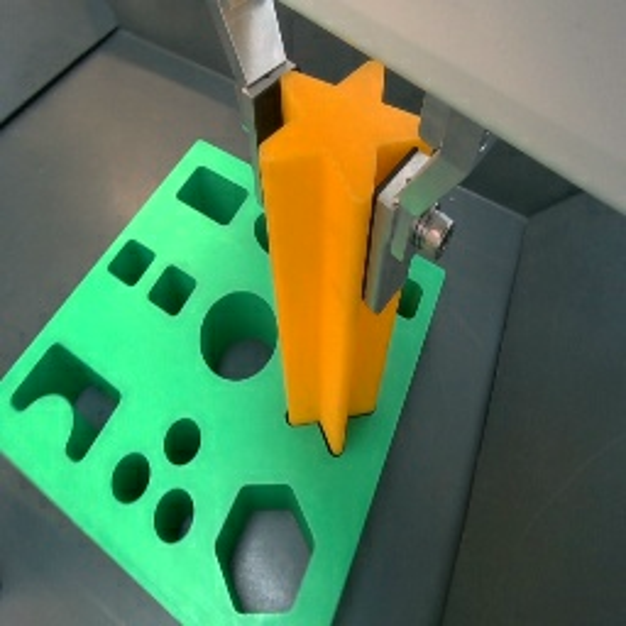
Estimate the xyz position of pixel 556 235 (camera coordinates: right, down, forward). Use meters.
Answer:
(0.216, -0.050, 0.327)

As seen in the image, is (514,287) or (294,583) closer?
(294,583)

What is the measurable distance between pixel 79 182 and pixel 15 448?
0.238m

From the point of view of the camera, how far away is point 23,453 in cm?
22.1

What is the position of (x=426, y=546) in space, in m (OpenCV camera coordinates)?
(0.080, 0.117, 0.252)

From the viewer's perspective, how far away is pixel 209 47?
0.452m

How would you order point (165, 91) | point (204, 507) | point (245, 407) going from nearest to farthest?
point (204, 507) → point (245, 407) → point (165, 91)

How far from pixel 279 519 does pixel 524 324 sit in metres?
0.219

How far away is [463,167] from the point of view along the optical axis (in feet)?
0.300

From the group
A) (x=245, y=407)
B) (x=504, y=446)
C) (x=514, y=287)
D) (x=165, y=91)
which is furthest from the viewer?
(x=165, y=91)

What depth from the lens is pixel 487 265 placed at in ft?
1.154

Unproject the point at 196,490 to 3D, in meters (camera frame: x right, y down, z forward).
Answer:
(-0.062, 0.075, 0.215)

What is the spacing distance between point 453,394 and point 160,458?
0.706 ft

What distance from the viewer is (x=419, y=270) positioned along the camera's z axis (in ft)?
0.931

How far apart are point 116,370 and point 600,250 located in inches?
13.89

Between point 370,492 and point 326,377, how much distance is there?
0.066 m

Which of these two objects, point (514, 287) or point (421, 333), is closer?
point (421, 333)

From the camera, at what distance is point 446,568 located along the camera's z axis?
247 millimetres

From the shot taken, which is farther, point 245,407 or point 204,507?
point 245,407

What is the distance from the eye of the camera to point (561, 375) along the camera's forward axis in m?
0.255

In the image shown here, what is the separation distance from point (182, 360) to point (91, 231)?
185mm

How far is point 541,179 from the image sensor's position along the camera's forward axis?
0.352 m

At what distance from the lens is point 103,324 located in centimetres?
25.9
